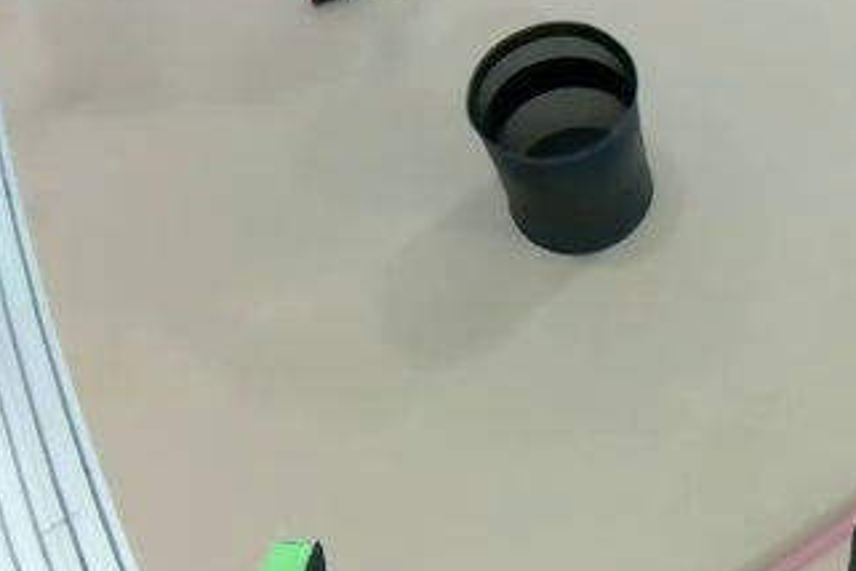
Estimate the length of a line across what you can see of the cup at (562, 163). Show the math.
True span: about 12.0 cm
Edge pixels: (542, 24), (575, 251)
Apparent span = sqrt((575 - 542)^2 + (251 - 24)^2) = 229 px
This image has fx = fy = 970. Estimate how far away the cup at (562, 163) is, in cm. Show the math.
Depth = focal length * true span / apparent span = 970 * 12.0 / 229 = 50.8 cm
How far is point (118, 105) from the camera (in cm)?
62.5
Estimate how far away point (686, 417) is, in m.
0.479
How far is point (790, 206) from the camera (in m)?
0.518
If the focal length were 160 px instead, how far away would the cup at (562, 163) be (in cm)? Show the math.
Depth = focal length * true span / apparent span = 160 * 12.0 / 229 = 8.4 cm
